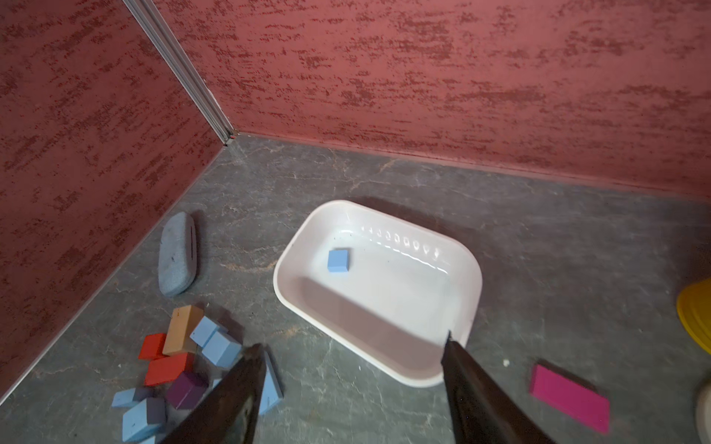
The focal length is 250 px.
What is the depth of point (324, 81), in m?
0.460
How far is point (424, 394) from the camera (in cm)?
28.6
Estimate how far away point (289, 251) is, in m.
0.352
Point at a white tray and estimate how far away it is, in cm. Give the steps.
Pixel: (476, 276)
Opposite edges: (300, 227), (468, 337)
Span in pixels = √((468 - 300)² + (337 - 227)²) = 201 px
Physical span ≈ 24.6 cm
Distance = focal length × physical span / span in pixels = 250 × 24.6 / 201 = 30.6 cm
